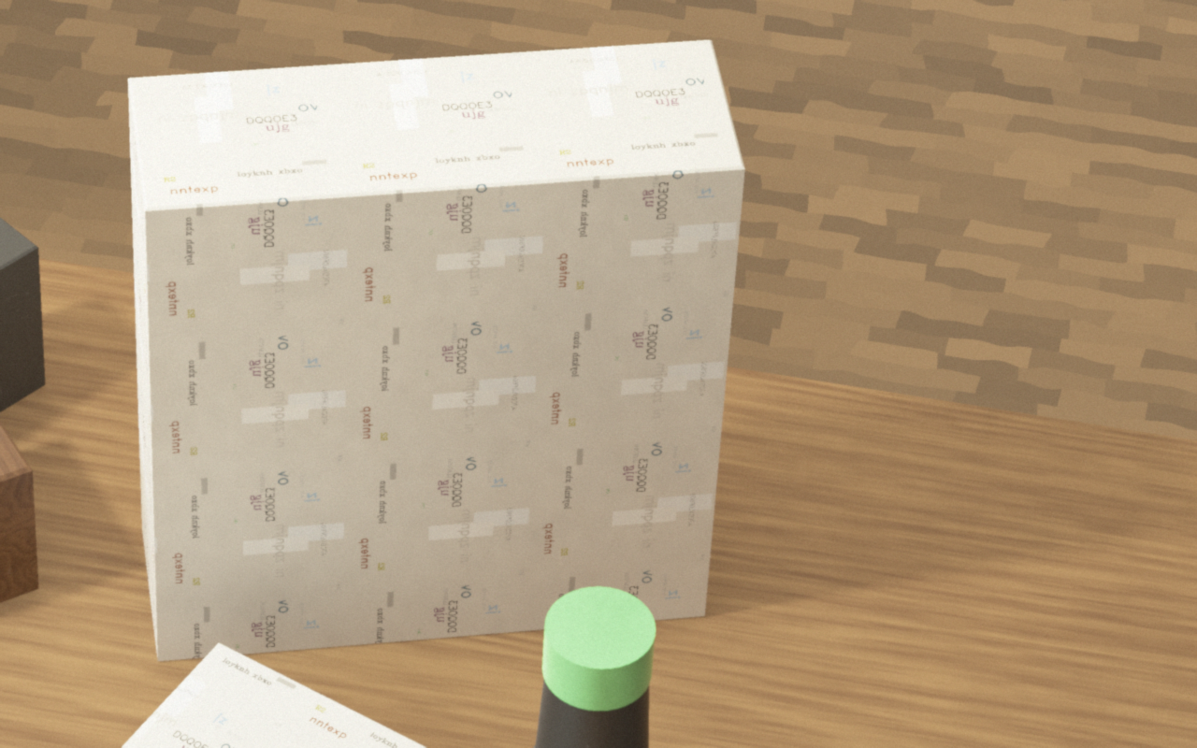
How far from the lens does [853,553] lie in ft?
5.38

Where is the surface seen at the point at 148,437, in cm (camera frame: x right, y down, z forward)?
(-14.4, 2.0, 153.8)

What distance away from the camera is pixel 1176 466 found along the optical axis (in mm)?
1678

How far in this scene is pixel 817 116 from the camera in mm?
3163

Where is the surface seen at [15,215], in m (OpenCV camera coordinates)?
(-0.371, -0.101, 3.060)

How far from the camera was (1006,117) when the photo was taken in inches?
124.82

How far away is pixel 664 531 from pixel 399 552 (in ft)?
0.29

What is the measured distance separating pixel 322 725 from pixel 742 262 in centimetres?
154.7

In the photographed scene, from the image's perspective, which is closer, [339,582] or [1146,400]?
[339,582]

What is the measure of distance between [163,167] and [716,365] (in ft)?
0.64

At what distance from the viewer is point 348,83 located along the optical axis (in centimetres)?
149.2

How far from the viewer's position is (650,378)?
1532 millimetres

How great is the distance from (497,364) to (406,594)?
0.352 feet

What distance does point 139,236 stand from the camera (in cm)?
149.3

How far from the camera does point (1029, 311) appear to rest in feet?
9.97

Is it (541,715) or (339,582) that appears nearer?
(541,715)

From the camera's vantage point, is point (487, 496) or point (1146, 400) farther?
point (1146, 400)

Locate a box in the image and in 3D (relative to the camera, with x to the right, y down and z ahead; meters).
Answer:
[429, 341], at (-0.053, -0.010, 1.505)
